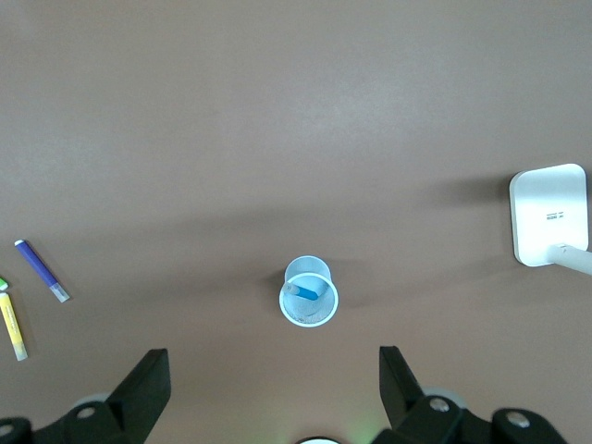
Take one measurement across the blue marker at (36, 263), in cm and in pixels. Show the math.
True span: about 13.1 cm
Opposite edges: (18, 241), (66, 300)
Apparent span = sqrt((66 - 18)^2 + (300 - 241)^2) = 76 px
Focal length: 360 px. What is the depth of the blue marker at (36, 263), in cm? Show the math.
Distance from the camera = focal length * true span / apparent span = 360 * 13.1 / 76 = 62.1 cm
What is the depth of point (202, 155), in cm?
60.4
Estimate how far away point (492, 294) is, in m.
0.644
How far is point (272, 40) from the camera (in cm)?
56.8
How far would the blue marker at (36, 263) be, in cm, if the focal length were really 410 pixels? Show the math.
Distance from the camera = focal length * true span / apparent span = 410 * 13.1 / 76 = 70.7 cm
